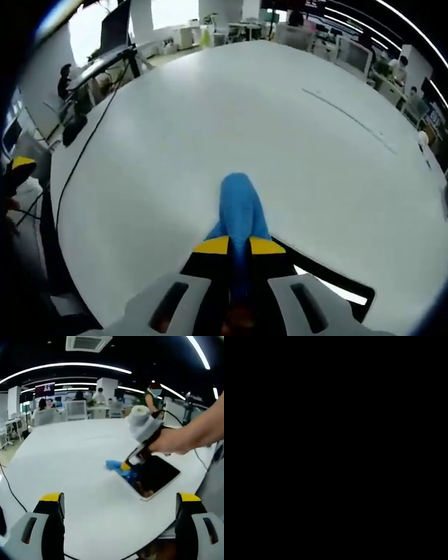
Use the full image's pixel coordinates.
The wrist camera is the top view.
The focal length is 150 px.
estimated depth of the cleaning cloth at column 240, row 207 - 119 mm
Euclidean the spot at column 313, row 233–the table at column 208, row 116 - 216 mm
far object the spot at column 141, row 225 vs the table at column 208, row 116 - the table at column 208, row 116
